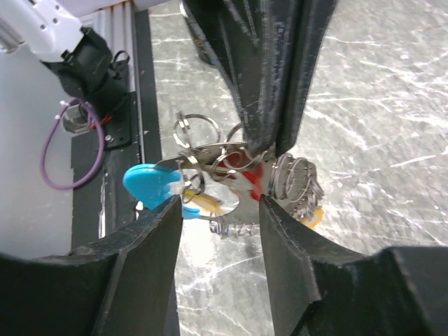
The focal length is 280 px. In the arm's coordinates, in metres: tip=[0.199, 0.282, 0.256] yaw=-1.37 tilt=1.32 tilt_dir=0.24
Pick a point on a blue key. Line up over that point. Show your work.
Blue key: pixel (147, 183)
Going straight down, the gripper lands at: (219, 200)
Gap right in the image ≈ -0.037 m
Gap up in the image ≈ 0.008 m
Image right, in the arm's axes = (cos(yaw), sin(yaw)) = (cos(-1.37), sin(-1.37)) = (0.199, -0.980)
Image up, in the arm's axes = (-sin(yaw), cos(yaw)) = (0.980, 0.199)
Move = gap right × image right + gap up × image up = -0.037 × (0.199, -0.980) + 0.008 × (0.980, 0.199) = (0.000, 0.038) m
New position = tip + move = (0.199, 0.282) + (0.000, 0.038) = (0.199, 0.320) m
Distance to move = √(0.000² + 0.038²) = 0.038 m
Lined up to begin with (within 0.02 m)? 0.038 ≥ 0.02, so no
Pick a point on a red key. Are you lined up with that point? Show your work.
Red key: pixel (256, 187)
Going straight down, the gripper lands at: (219, 200)
Gap right in the image ≈ 0.021 m
Gap up in the image ≈ 0.002 m
Image right, in the arm's axes = (cos(yaw), sin(yaw)) = (cos(-1.37), sin(-1.37)) = (0.199, -0.980)
Image up, in the arm's axes = (-sin(yaw), cos(yaw)) = (0.980, 0.199)
Move = gap right × image right + gap up × image up = 0.021 × (0.199, -0.980) + 0.002 × (0.980, 0.199) = (0.006, -0.020) m
New position = tip + move = (0.199, 0.282) + (0.006, -0.020) = (0.205, 0.262) m
Distance to move = √(0.006² + (-0.020)²) = 0.021 m
Lined up (within 0.02 m)? 0.021 ≥ 0.02, so no
